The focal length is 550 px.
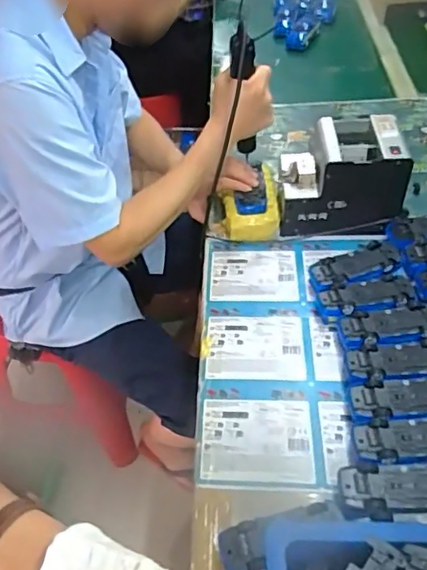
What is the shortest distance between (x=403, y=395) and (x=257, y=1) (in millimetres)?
1234

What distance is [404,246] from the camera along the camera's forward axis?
0.86m

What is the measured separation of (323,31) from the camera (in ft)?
4.73

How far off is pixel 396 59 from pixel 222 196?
2.380ft

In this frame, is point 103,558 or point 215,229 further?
point 215,229

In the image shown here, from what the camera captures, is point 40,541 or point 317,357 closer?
point 40,541

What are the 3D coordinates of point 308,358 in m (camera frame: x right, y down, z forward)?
(0.129, 0.102, 0.776)

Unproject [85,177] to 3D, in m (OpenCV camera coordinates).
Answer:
(-0.186, -0.155, 0.777)

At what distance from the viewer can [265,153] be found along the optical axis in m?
1.10

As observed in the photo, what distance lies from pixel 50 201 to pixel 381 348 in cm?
49.2

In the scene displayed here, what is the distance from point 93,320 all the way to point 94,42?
0.48 m

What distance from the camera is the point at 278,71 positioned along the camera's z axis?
137.3 centimetres

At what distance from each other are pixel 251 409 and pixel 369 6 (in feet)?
4.11

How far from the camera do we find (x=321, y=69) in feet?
4.37

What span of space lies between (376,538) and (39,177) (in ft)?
1.95

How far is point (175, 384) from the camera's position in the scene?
96.5cm

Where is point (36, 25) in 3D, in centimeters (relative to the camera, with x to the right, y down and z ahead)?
(-25.1, -36.7, 75.9)

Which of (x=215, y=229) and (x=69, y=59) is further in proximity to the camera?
(x=215, y=229)

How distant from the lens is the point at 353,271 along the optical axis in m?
0.81

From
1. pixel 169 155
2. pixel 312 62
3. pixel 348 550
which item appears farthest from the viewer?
pixel 312 62

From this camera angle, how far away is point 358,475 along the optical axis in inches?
23.96

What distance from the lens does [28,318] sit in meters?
1.01

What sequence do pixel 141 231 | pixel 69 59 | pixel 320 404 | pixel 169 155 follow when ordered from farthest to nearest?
pixel 169 155
pixel 141 231
pixel 69 59
pixel 320 404
